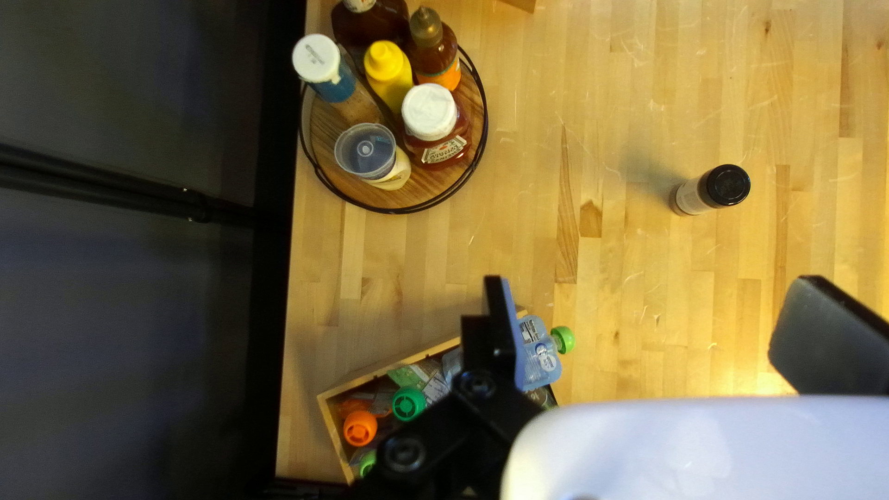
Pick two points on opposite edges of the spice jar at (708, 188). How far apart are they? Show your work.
Actual size ≈ 3.9 cm
Endpoints: (705, 173), (714, 208)
Apparent size = √((714 − 705)² + (208 − 173)²) = 36 px
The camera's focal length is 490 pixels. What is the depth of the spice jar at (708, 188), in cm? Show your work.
Depth = focal length × actual size ÷ apparent size = 490 × 3.9 ÷ 36 = 53.1 cm
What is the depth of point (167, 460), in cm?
66.3
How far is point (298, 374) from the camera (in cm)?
65.6
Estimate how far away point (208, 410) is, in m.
0.751
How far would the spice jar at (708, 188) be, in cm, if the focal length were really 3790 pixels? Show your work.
Depth = focal length × actual size ÷ apparent size = 3790 × 3.9 ÷ 36 = 410.6 cm
